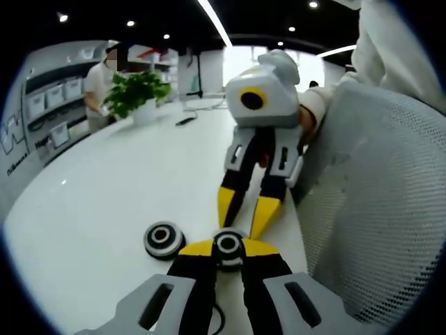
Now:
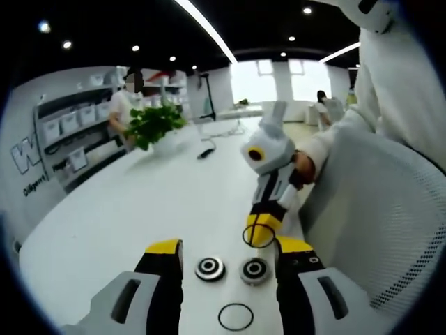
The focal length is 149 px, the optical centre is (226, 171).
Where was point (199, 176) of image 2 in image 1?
[174, 140]
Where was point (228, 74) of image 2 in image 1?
[221, 56]
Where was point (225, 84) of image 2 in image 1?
[217, 66]
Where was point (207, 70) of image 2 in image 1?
[200, 51]
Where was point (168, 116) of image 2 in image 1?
[151, 83]
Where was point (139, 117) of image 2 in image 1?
[121, 84]
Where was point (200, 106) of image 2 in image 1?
[188, 84]
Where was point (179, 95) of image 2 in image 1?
[168, 73]
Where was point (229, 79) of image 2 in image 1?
[222, 61]
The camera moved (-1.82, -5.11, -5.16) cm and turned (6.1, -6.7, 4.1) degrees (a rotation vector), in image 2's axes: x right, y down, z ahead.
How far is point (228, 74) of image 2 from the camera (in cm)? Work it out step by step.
Same point in image 1: (221, 56)
Lens distortion: too large to triangulate
Depth by eye ≈ 446.5 cm
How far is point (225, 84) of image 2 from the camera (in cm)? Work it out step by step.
Same point in image 1: (217, 66)
Lens distortion: too large to triangulate
Depth by eye ≈ 463.2 cm
